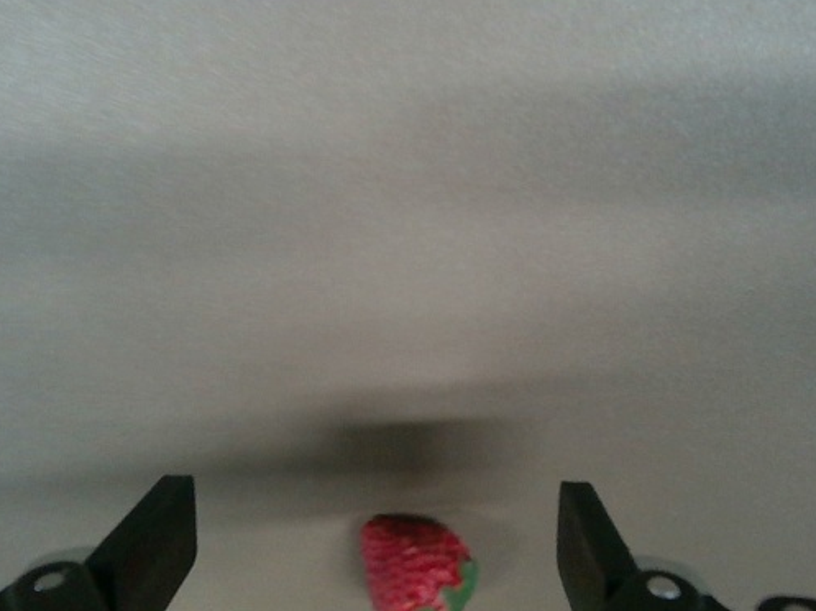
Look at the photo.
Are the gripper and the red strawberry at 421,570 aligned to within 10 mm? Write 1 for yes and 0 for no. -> 0
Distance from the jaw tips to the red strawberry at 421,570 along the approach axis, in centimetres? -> 0.9
